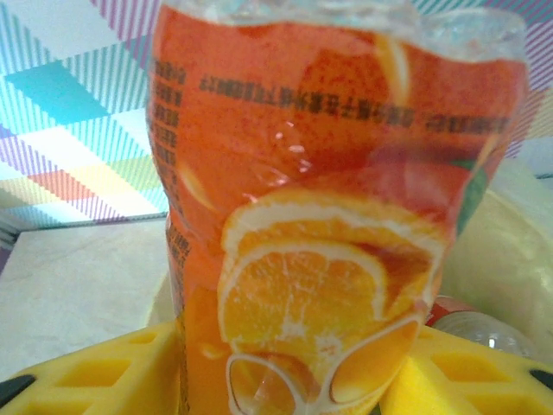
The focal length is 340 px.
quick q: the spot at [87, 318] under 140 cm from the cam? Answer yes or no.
yes
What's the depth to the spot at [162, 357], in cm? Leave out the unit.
7.1
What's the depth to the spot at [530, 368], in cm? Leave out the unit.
6.3
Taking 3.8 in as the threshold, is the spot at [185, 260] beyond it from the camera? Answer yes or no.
no
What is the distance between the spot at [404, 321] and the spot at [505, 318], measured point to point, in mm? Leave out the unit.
223
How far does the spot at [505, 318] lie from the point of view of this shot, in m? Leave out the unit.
0.230
